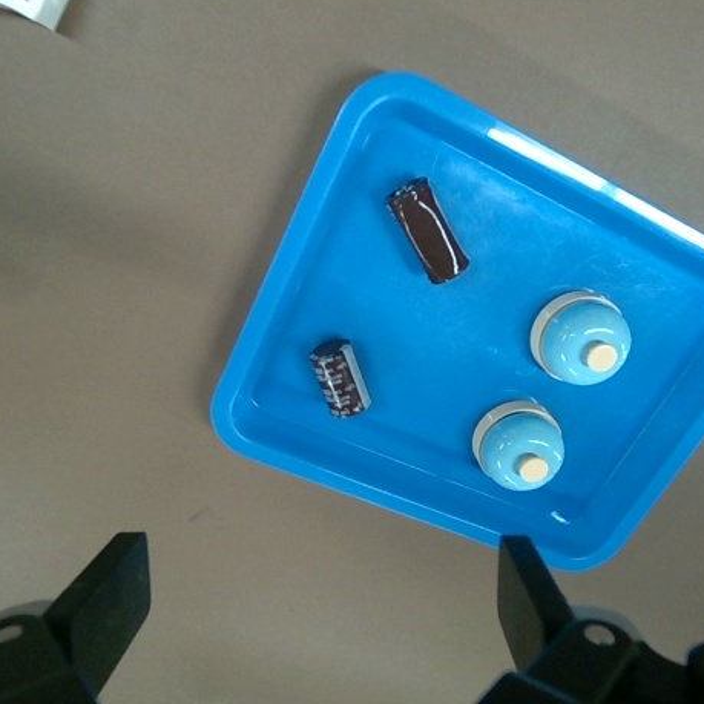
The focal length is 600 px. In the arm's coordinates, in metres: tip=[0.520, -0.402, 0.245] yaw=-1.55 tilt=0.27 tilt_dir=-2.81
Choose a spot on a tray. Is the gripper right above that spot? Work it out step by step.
Tray: pixel (267, 296)
Going straight down, the gripper lands at: (312, 310)
Offset right in the picture ~ -0.027 m
Offset up in the picture ~ 0.019 m
Picture right, in the arm's axes = (cos(yaw), sin(yaw)) = (cos(-1.55), sin(-1.55)) = (0.021, -1.000)
Picture up, in the arm's axes = (-sin(yaw), cos(yaw)) = (1.000, 0.021)
Move = offset right * picture right + offset up * picture up = -0.027 * (0.021, -1.000) + 0.019 * (1.000, 0.021) = (0.018, 0.027) m
Target = tip + move = (0.520, -0.402) + (0.018, 0.027) = (0.538, -0.375) m
Length of the move = sqrt(0.018**2 + 0.027**2) = 0.032 m
Lined up (within 0.02 m)? 0.032 >= 0.02, so no
